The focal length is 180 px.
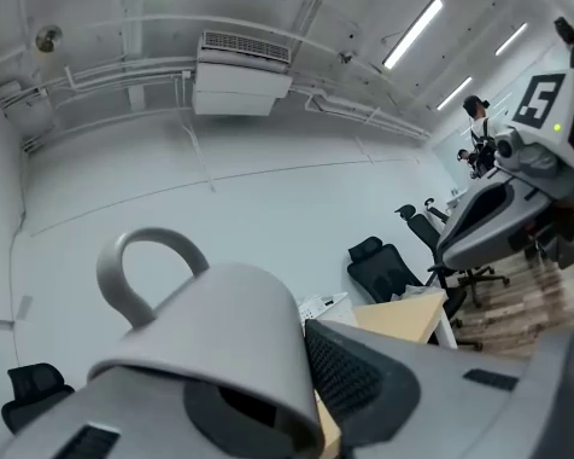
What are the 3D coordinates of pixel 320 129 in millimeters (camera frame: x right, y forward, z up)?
(511, 2599, 1550)

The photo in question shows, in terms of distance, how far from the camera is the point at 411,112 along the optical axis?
3800mm

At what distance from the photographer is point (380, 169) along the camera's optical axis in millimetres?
2879

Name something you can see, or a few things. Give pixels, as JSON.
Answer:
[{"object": "white cup", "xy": [209, 347]}]

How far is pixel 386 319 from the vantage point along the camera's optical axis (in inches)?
25.72

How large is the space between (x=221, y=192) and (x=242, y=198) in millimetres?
198

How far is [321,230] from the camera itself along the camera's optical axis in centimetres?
180.0

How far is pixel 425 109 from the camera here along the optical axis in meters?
3.683

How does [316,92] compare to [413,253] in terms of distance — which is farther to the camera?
[413,253]

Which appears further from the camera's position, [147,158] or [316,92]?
[316,92]

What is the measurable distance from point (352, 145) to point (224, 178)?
7.463 feet

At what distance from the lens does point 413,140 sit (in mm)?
4809

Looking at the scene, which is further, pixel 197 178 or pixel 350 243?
pixel 350 243

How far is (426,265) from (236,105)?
11.022 ft

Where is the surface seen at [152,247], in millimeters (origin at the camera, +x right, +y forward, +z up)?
(-961, 1130, -123)

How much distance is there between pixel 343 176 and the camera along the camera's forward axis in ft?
7.594

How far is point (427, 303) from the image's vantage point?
1.846 feet

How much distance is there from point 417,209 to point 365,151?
1.446 m
